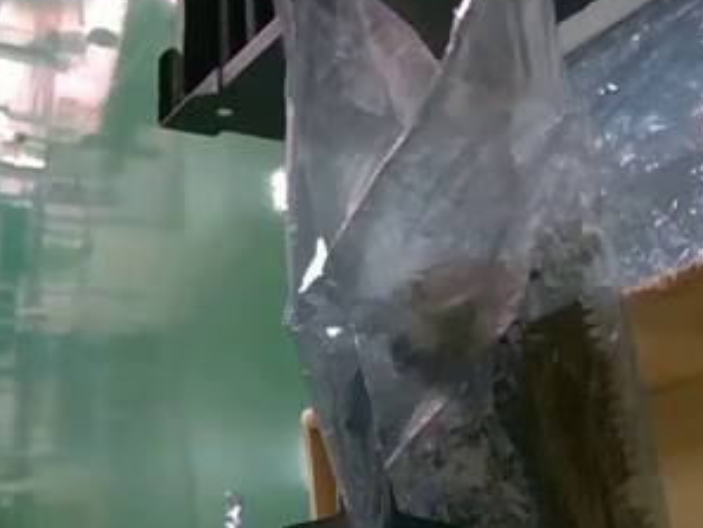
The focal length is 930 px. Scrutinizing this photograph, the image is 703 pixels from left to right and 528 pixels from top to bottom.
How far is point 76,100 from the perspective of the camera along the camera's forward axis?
173.34 inches

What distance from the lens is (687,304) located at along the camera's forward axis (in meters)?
0.319

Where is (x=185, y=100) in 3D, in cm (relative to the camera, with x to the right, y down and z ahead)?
(-11.3, -11.2, 62.6)

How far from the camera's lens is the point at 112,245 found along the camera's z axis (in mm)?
3780

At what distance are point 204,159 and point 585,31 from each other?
2.668 meters

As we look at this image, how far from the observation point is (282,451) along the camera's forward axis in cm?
250.7

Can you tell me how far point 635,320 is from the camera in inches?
13.25

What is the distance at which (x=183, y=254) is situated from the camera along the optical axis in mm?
3190

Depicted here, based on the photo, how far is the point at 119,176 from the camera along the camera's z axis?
3808 mm

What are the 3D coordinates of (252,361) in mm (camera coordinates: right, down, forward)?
(-286, 272, 2701)

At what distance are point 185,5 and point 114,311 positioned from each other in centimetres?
316.0

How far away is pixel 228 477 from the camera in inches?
108.24

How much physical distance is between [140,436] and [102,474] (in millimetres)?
394

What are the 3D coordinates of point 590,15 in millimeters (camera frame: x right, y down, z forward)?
(139, -144, 530)

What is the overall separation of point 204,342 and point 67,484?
1380 mm

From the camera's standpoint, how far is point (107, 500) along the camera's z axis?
3.538 m
